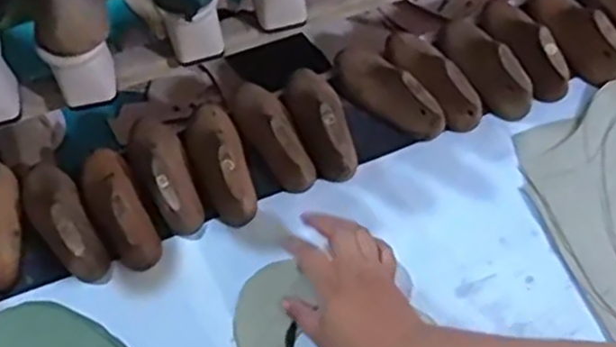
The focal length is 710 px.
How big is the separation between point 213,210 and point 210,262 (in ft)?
0.174

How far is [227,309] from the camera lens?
661 millimetres

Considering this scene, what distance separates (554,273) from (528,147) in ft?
0.450

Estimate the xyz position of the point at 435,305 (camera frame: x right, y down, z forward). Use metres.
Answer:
(0.119, 0.122, 0.649)

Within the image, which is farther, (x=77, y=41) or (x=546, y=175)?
(x=546, y=175)

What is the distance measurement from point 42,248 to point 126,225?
0.102 meters

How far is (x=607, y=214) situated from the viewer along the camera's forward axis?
0.678m

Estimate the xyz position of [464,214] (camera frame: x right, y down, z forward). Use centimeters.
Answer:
(15.5, 4.1, 69.7)

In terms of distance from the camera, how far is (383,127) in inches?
29.49

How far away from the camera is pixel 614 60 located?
28.90 inches

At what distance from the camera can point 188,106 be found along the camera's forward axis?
3.065ft

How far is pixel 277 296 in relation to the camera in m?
0.626

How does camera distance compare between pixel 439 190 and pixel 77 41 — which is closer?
pixel 77 41

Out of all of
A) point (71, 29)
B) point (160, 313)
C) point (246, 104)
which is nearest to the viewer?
point (71, 29)

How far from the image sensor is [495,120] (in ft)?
2.446

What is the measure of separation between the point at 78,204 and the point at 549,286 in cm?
45.7

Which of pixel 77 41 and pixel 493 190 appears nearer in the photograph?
pixel 77 41

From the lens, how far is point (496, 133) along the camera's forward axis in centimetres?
73.9

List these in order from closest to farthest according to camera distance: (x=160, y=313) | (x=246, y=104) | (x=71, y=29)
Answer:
(x=71, y=29)
(x=160, y=313)
(x=246, y=104)

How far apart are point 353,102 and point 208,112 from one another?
152 millimetres

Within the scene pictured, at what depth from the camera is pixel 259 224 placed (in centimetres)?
68.9

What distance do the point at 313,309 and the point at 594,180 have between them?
315 mm

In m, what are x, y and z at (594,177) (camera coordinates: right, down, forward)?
(0.285, 0.004, 0.697)
